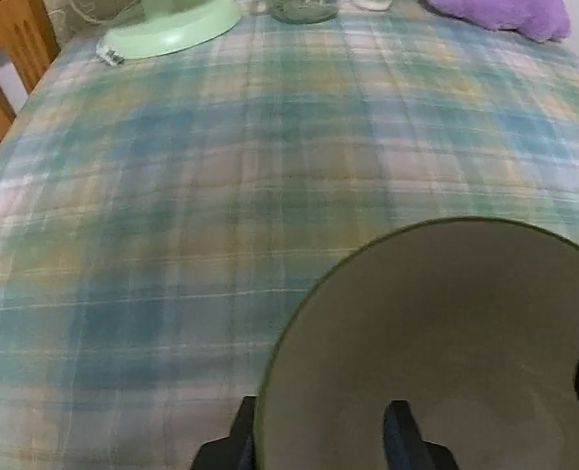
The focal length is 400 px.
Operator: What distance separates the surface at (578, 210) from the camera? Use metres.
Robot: I'd say 0.255 m.
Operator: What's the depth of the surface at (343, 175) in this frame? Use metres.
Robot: 0.269 m from the camera.
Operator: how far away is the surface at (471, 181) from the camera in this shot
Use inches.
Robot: About 10.6 in from the camera.
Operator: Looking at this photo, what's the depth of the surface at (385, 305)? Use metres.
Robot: 0.125 m from the camera.
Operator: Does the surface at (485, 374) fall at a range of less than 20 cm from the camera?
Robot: Yep
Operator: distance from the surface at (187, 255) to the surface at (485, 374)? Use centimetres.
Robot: I get 17.4 cm.
